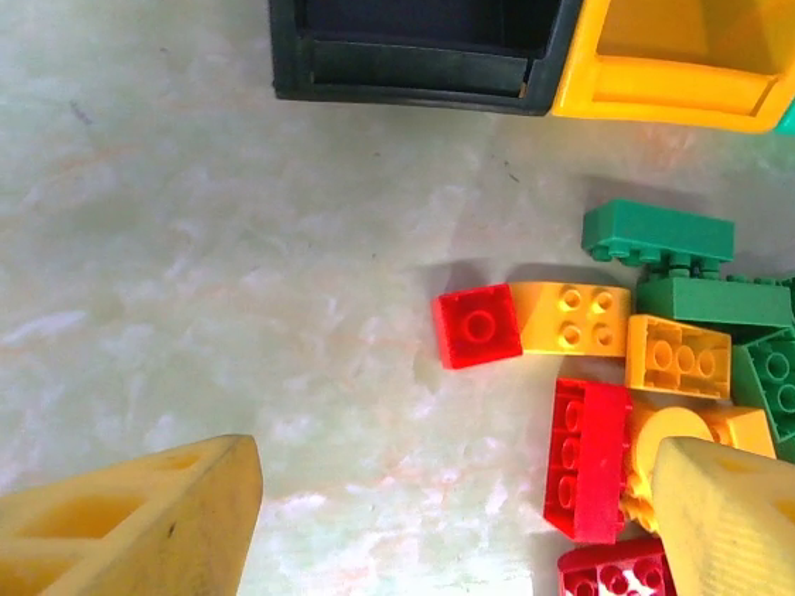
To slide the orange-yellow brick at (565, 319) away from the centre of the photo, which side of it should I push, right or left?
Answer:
Left.
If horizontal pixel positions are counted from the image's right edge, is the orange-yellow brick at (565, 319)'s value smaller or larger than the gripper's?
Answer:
Smaller.
